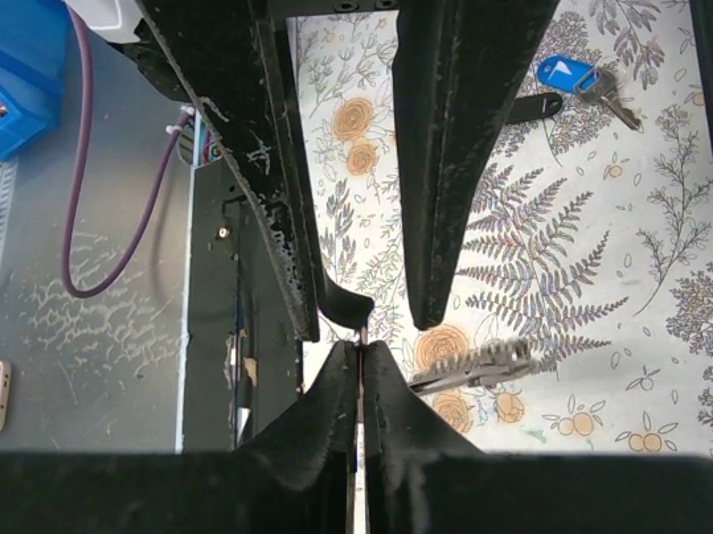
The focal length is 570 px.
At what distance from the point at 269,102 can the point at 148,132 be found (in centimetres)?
58.8

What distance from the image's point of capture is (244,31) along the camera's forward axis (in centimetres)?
8.6

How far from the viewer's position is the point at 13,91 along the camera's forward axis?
0.691m

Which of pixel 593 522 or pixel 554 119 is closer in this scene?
pixel 593 522

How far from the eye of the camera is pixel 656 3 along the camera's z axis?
37.1cm

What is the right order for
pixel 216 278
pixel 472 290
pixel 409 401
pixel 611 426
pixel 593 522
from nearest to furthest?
pixel 593 522 → pixel 409 401 → pixel 611 426 → pixel 472 290 → pixel 216 278

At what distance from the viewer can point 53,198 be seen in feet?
2.292

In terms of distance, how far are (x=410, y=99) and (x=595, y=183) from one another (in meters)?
0.284

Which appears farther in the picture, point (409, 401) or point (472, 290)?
point (472, 290)

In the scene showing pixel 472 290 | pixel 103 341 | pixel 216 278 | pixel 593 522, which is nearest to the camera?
pixel 593 522

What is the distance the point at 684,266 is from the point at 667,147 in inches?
2.98

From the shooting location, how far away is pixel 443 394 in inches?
14.69

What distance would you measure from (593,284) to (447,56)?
28.6 cm

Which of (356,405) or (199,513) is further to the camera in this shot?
(356,405)

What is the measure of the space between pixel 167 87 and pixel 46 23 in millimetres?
430

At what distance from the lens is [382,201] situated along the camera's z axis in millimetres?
441

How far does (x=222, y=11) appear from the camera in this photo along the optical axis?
0.083 meters

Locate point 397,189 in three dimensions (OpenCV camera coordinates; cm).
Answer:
(3.1, -5.9, 43.8)

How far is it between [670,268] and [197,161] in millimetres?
429

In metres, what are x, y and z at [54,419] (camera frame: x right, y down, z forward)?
(-0.306, 0.155, 0.578)

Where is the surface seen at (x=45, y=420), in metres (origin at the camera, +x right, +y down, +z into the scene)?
(-0.319, 0.158, 0.584)

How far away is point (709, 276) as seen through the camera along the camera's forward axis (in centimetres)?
31.1

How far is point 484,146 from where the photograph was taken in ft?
0.337
